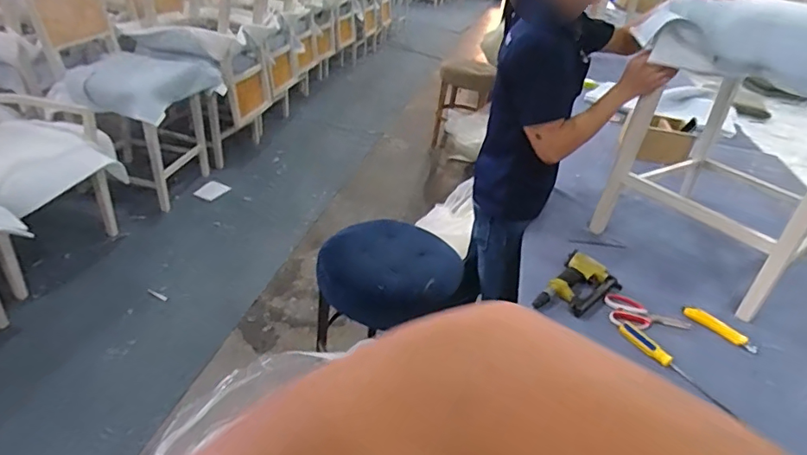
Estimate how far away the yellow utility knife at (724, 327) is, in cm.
115.8
